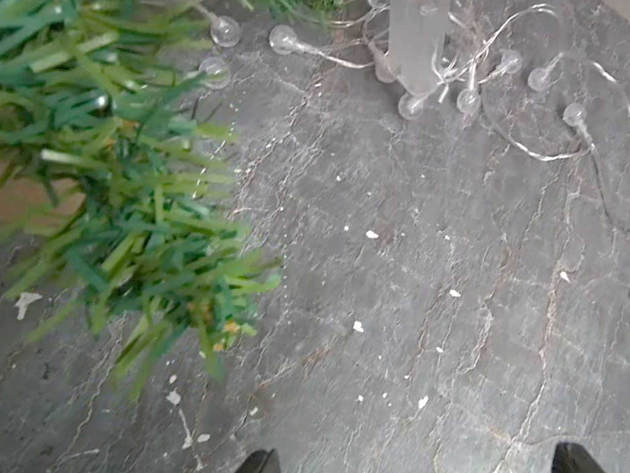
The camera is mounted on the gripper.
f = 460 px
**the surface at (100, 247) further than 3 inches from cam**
Yes.

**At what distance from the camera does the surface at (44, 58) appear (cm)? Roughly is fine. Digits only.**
11

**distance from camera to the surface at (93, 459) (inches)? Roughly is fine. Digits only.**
8

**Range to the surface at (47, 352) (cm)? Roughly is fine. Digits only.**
22

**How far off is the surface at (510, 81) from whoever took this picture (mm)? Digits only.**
337

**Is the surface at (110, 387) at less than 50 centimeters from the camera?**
Yes.

